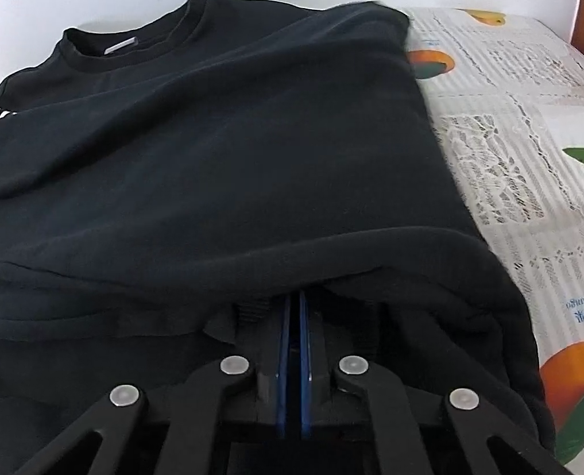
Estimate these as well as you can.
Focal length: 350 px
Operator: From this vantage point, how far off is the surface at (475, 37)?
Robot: About 0.25 m
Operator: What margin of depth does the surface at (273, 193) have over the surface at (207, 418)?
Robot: About 0.07 m
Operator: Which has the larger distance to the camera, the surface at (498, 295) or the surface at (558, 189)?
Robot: The surface at (558, 189)
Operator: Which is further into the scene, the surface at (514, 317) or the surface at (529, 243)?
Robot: The surface at (529, 243)
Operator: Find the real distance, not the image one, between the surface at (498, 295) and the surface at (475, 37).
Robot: About 0.27 m
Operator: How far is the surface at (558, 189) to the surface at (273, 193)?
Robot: About 0.15 m
